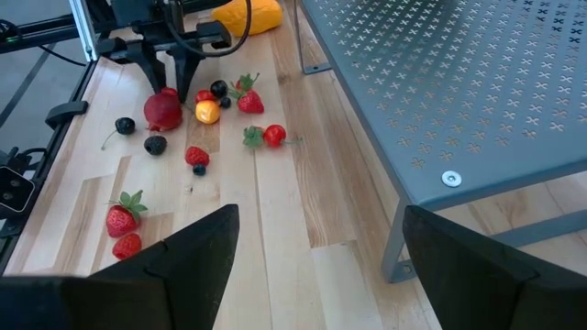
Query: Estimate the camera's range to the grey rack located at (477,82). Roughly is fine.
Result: 7 in
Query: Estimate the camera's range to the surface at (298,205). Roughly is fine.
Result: 12 in
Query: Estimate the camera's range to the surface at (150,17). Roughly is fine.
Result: 14 in
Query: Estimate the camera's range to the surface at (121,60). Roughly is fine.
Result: 17 in
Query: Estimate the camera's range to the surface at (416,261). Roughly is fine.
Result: 4 in
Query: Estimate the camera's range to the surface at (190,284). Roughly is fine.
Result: 3 in
